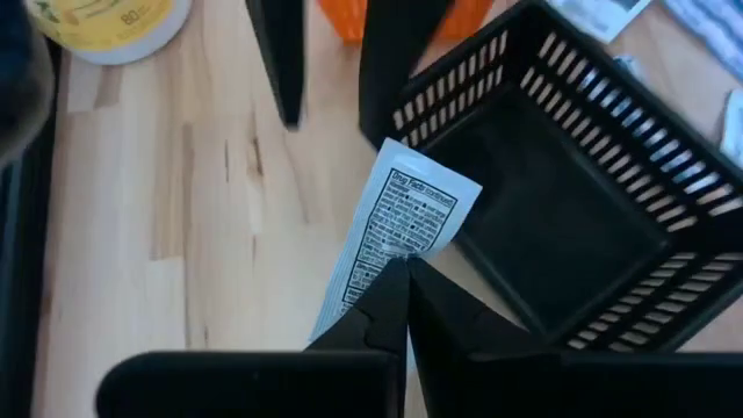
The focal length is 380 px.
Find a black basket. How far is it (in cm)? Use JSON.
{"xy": [599, 238], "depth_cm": 20.5}
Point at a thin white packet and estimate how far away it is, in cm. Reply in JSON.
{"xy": [419, 196], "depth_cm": 10.3}
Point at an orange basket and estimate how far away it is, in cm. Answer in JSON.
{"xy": [455, 24], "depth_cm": 22.6}
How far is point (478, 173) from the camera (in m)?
0.221
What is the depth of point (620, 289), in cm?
19.7
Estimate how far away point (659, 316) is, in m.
0.162
